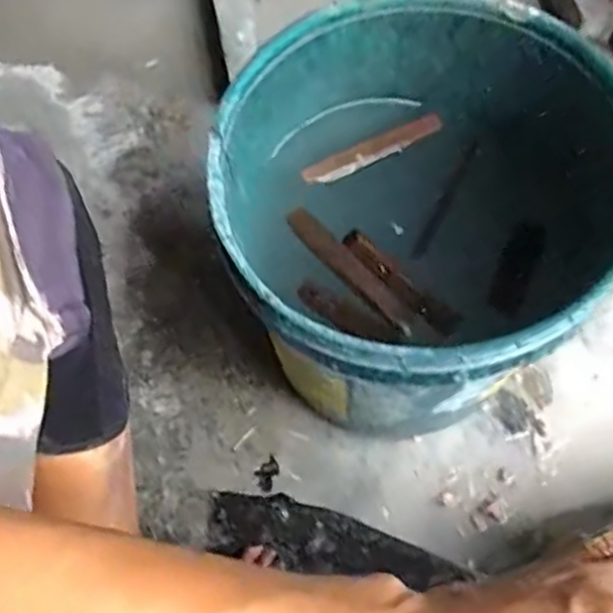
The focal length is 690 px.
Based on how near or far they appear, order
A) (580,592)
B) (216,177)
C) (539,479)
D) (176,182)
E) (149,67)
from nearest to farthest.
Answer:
(580,592), (216,177), (539,479), (176,182), (149,67)

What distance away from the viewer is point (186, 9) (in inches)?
38.16

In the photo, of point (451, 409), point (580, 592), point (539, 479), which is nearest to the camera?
point (580, 592)

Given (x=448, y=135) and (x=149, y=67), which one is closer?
(x=448, y=135)

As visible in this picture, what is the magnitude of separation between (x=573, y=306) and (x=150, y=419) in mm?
465

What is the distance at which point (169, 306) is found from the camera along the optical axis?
78.1 centimetres

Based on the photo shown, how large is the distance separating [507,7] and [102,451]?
447 millimetres

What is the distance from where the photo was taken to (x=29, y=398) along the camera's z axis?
0.40 m

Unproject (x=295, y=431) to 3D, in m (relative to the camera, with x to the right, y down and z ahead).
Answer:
(-0.012, 0.134, 0.731)

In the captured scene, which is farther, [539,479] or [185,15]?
[185,15]

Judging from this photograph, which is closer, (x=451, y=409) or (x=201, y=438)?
(x=451, y=409)

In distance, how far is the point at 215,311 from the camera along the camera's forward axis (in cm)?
77.7

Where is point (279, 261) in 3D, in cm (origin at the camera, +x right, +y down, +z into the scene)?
(-2.2, -3.6, 55.8)

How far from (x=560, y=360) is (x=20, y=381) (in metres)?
0.58

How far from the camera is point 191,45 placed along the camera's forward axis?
957 mm

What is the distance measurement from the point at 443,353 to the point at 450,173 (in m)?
0.25

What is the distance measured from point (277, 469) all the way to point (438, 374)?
0.32 meters

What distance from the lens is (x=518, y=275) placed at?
23.39 inches

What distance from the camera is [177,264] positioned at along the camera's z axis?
0.80 metres

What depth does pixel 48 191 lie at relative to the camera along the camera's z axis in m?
0.39

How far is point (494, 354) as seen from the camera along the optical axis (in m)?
0.44

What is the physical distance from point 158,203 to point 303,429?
12.75 inches

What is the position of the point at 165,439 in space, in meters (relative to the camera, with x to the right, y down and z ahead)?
(-0.151, 0.143, 0.729)
